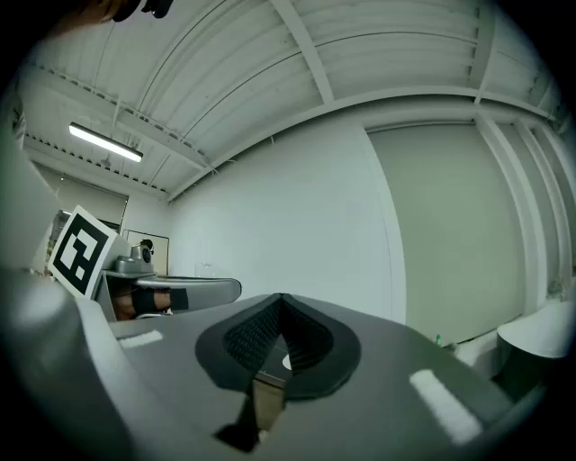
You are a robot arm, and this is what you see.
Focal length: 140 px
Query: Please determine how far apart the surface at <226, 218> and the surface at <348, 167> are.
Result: They're about 143.7 centimeters apart.
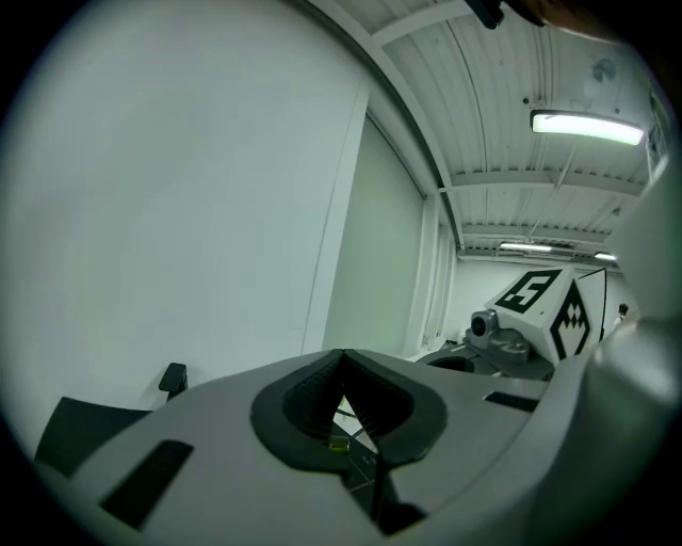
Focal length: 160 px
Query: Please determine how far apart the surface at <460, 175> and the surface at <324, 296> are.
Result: They're about 251.6 centimeters apart.
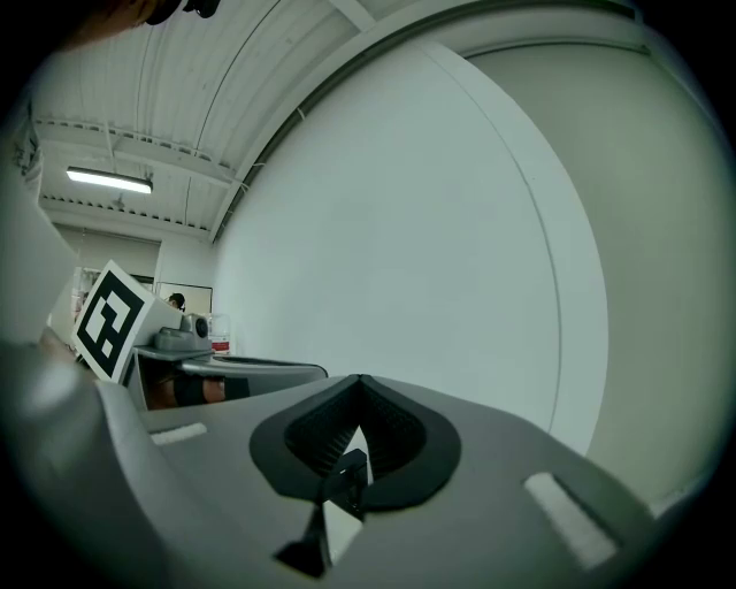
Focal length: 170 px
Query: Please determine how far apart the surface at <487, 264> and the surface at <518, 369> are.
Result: They're about 18.8 centimeters apart.
